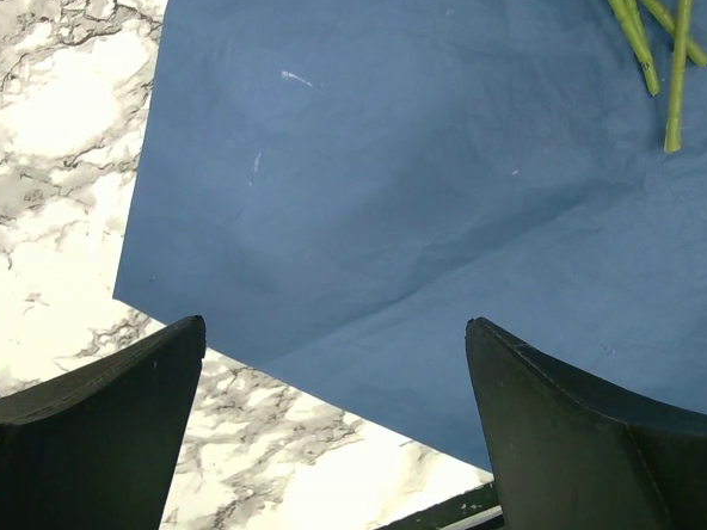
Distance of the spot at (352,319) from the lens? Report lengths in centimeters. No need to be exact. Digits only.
29

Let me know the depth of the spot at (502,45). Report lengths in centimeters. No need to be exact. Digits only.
23

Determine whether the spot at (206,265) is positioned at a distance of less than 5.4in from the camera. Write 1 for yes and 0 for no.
0

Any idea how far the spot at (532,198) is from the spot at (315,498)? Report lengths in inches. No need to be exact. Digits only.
10

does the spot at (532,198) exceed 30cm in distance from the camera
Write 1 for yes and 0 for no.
0

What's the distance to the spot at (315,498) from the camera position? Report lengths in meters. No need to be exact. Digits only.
0.34

